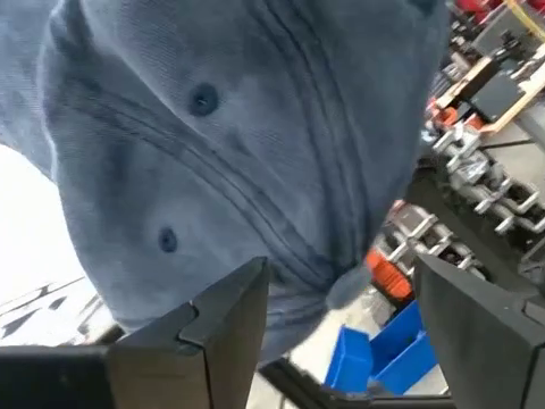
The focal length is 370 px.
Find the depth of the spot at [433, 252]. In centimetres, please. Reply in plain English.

The camera is separated from the spot at [433, 252] by 203.2 centimetres.

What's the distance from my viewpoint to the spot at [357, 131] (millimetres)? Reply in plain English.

The camera sees the spot at [357, 131] at a depth of 100 millimetres.

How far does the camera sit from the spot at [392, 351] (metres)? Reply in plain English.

The camera is separated from the spot at [392, 351] by 2.378 metres.

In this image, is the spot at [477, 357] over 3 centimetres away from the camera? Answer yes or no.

yes

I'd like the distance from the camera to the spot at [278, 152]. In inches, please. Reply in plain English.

Measured from the camera, the spot at [278, 152] is 4.2 inches away.

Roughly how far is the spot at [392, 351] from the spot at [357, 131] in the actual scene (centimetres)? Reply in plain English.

Between the spot at [392, 351] and the spot at [357, 131], the distance is 261.0 centimetres.

